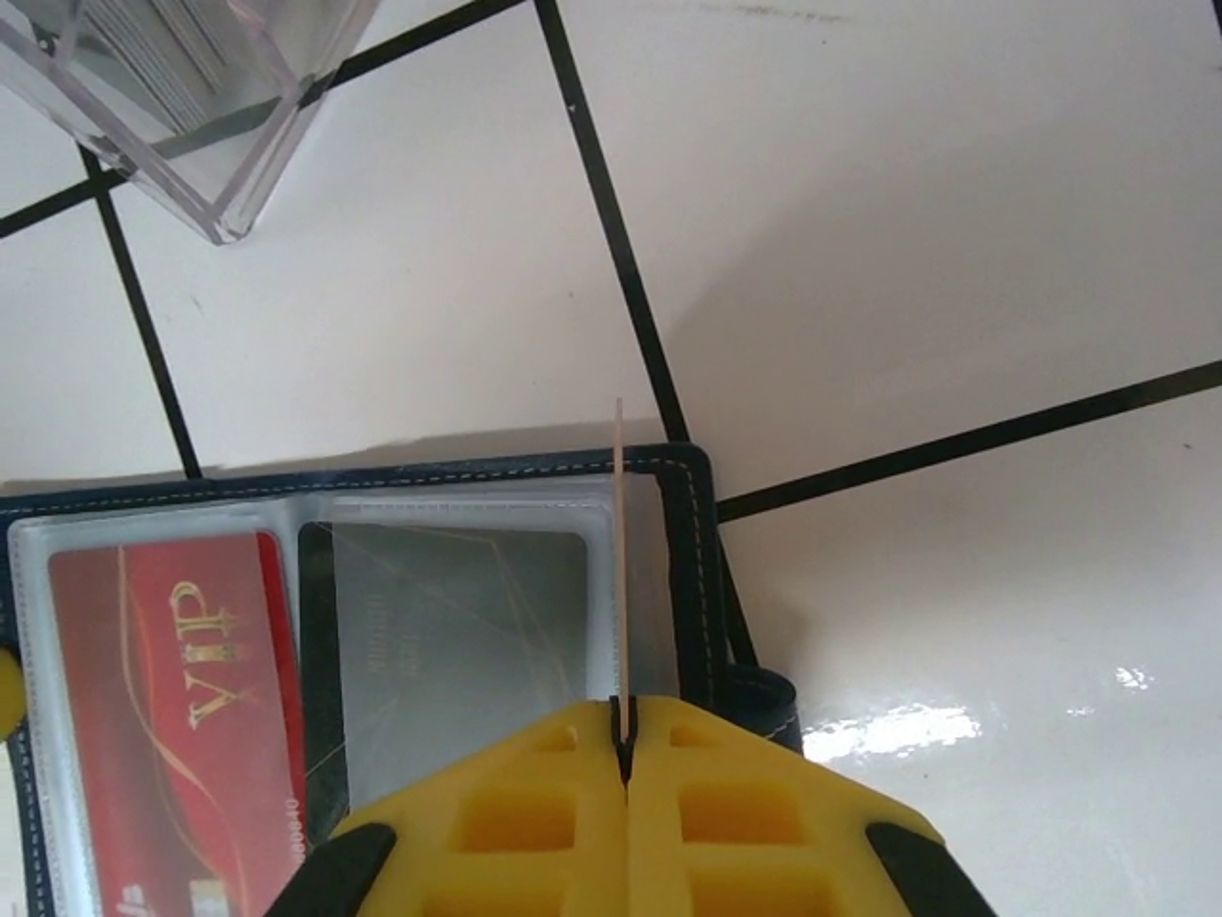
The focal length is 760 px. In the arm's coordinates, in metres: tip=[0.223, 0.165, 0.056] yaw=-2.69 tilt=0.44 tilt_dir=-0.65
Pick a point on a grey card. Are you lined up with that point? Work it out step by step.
Grey card: at (459, 631)
Where the gripper would land: (670, 653)
Offset right in the picture ≈ -0.038 m
Offset up in the picture ≈ 0.003 m
Picture right, in the arm's axes = (cos(yaw), sin(yaw)) = (cos(-2.69), sin(-2.69)) = (-0.900, -0.436)
Picture up, in the arm's axes = (-sin(yaw), cos(yaw)) = (0.436, -0.900)
Move = offset right * picture right + offset up * picture up = -0.038 * (-0.900, -0.436) + 0.003 * (0.436, -0.900) = (0.036, 0.014) m
New position = tip + move = (0.223, 0.165) + (0.036, 0.014) = (0.259, 0.179) m
Length of the move = sqrt(0.036^2 + 0.014^2) = 0.039 m
Lined up (within 0.02 m)? 0.039 >= 0.02, so no
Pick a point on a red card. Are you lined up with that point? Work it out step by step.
Red card: at (172, 707)
Where the gripper would land: (670, 653)
Offset right in the picture ≈ -0.101 m
Offset up in the picture ≈ -0.016 m
Picture right, in the arm's axes = (cos(yaw), sin(yaw)) = (cos(-2.69), sin(-2.69)) = (-0.900, -0.436)
Picture up, in the arm's axes = (-sin(yaw), cos(yaw)) = (0.436, -0.900)
Move = offset right * picture right + offset up * picture up = -0.101 * (-0.900, -0.436) + (-0.016) * (0.436, -0.900) = (0.084, 0.058) m
New position = tip + move = (0.223, 0.165) + (0.084, 0.058) = (0.307, 0.223) m
Length of the move = sqrt(0.084^2 + 0.058^2) = 0.102 m
Lined up (within 0.02 m)? 0.102 >= 0.02, so no
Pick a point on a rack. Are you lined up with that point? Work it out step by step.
Rack: at (172, 96)
Where the gripper would land: (670, 653)
Offset right in the picture ≈ -0.098 m
Offset up in the picture ≈ 0.105 m
Picture right, in the arm's axes = (cos(yaw), sin(yaw)) = (cos(-2.69), sin(-2.69)) = (-0.900, -0.436)
Picture up, in the arm's axes = (-sin(yaw), cos(yaw)) = (0.436, -0.900)
Move = offset right * picture right + offset up * picture up = -0.098 * (-0.900, -0.436) + 0.105 * (0.436, -0.900) = (0.134, -0.052) m
New position = tip + move = (0.223, 0.165) + (0.134, -0.052) = (0.357, 0.113) m
Length of the move = sqrt(0.134^2 + (-0.052)^2) = 0.144 m
Lined up (within 0.02 m)? 0.144 >= 0.02, so no
